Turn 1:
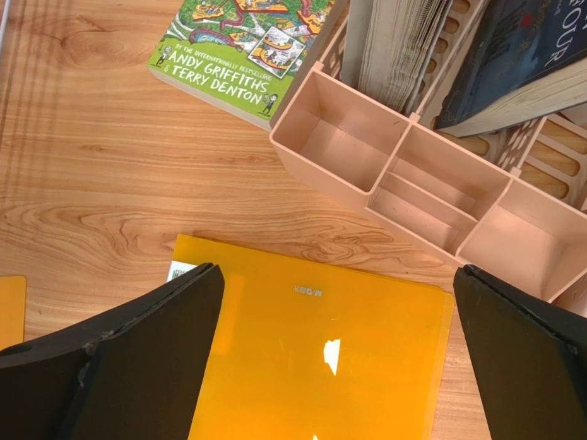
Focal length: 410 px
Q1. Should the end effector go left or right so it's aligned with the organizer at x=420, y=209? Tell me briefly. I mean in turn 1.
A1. Right, as far as I can tell.

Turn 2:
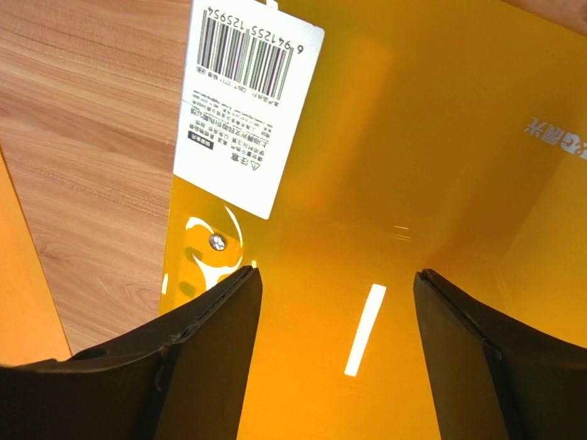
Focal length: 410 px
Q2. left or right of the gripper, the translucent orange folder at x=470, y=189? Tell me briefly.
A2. Right, I think.

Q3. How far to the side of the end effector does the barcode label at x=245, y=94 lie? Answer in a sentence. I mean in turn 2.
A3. It's 29 mm left.

